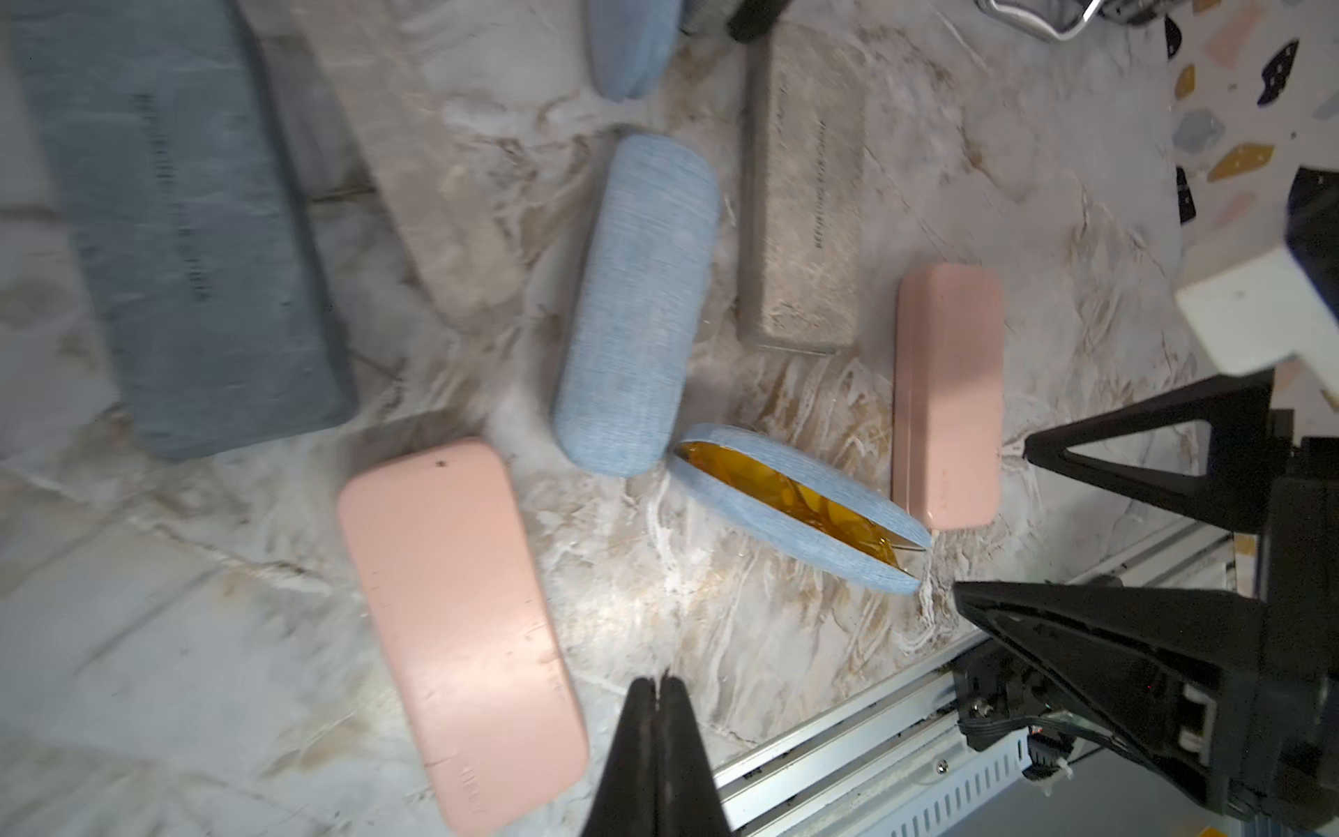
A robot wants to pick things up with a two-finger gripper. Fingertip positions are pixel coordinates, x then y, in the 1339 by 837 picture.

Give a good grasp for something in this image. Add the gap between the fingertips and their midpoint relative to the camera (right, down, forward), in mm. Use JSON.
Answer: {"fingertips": [[545, 280], [702, 347]], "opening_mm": 89, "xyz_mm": [-17, -56, 244]}

